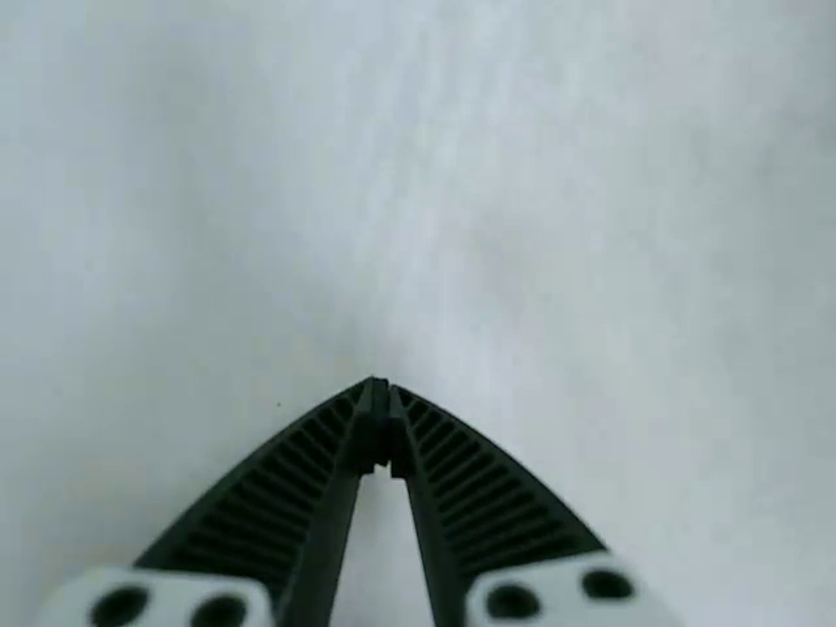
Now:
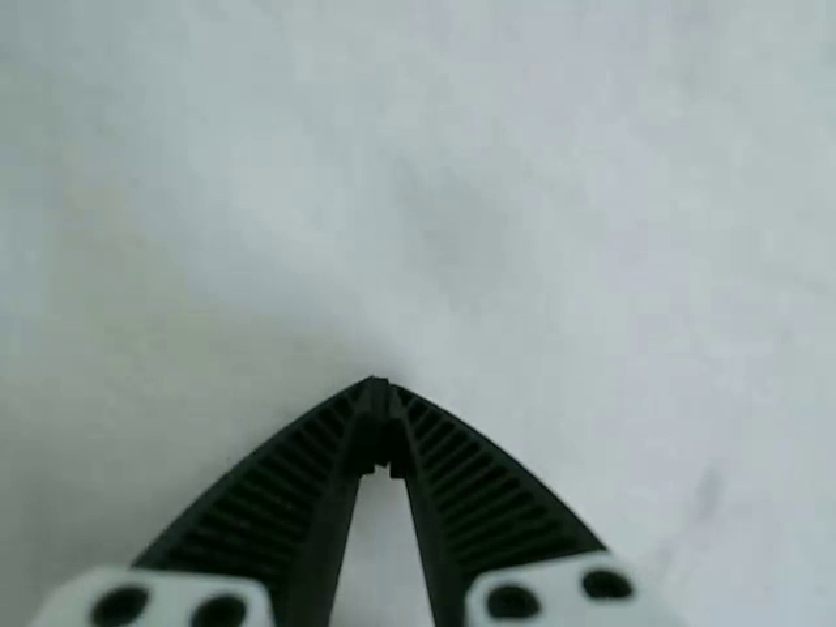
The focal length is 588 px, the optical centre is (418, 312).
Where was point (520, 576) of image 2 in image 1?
on the gripper
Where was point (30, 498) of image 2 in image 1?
hidden
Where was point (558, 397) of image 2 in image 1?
[825, 579]
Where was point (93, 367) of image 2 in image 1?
hidden
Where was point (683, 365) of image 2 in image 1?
out of view
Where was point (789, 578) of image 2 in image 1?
out of view
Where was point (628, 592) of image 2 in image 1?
on the gripper
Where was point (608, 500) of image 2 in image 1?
out of view
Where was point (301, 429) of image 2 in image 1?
on the gripper
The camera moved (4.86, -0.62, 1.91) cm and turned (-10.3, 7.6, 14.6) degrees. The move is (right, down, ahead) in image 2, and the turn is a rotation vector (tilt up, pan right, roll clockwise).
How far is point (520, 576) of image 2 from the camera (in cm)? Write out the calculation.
In image 1: it moves with the camera, so can't triangulate
Depth by eye ≈ 7.7 cm
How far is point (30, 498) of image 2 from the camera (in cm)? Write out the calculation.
In image 1: hidden, so can't triangulate
Depth by eye ≈ 13.2 cm
